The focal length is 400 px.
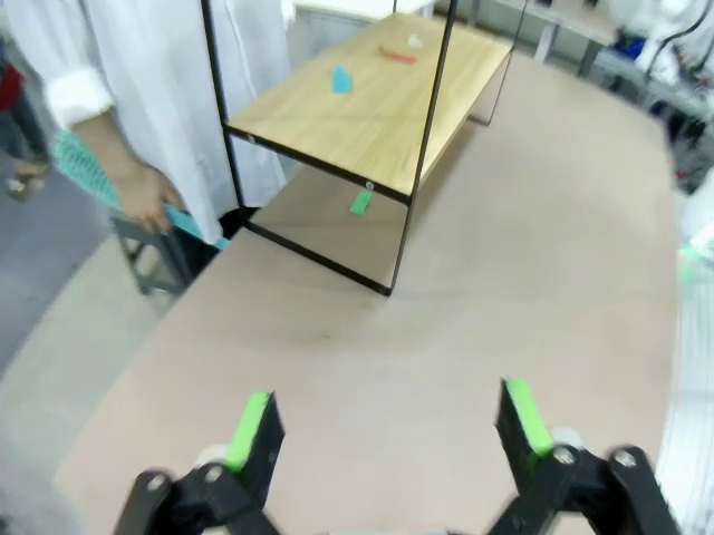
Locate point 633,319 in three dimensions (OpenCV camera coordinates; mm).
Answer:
(365, 60, 459)

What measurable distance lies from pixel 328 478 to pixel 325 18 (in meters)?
1.266

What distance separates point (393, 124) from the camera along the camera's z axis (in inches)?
14.79

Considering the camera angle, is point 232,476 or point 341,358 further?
point 341,358

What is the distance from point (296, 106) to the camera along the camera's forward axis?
1.260ft

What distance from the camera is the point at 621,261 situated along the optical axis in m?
0.511

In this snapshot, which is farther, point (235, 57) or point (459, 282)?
point (235, 57)

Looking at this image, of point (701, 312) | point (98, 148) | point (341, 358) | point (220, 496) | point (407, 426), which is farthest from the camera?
point (701, 312)

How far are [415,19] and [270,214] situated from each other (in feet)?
1.252

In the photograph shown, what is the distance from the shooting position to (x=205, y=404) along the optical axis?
0.374 metres

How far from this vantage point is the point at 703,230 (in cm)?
68.7

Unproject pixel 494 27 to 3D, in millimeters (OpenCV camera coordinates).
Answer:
(1111, -2071, 2825)

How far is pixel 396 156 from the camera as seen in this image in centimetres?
34.9

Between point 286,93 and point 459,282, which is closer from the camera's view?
point 286,93

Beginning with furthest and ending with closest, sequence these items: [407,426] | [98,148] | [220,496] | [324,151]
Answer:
[98,148], [407,426], [324,151], [220,496]

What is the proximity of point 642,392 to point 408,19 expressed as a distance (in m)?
0.625

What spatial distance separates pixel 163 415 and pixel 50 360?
1.402 metres

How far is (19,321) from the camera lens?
4.385 feet

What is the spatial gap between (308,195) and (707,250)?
2.931ft

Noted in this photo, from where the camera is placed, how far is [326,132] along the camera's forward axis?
36.3 centimetres

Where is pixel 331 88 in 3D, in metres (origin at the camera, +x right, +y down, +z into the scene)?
(-0.032, -0.201, 0.407)

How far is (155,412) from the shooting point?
1.189 feet

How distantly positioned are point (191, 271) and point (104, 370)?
623mm
